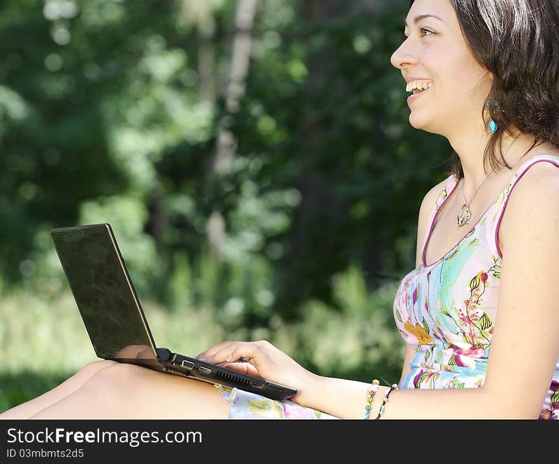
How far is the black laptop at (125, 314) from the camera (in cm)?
321.9
